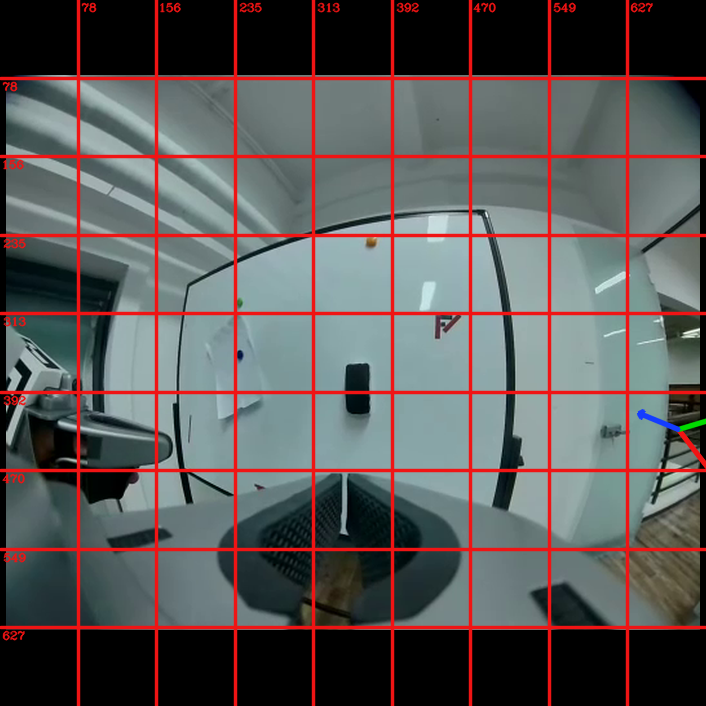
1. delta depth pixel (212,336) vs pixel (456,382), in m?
It's 0.243 metres farther away.
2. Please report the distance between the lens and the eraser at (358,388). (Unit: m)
Approximately 0.420 metres.
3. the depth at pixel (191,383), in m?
I'd say 0.658 metres.
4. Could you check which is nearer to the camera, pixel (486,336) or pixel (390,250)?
Going with pixel (486,336).
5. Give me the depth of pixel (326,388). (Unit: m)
About 0.478 metres.
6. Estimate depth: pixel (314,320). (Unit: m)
It's about 0.517 metres away.
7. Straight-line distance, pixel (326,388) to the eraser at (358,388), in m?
Best guess: 0.096 metres.
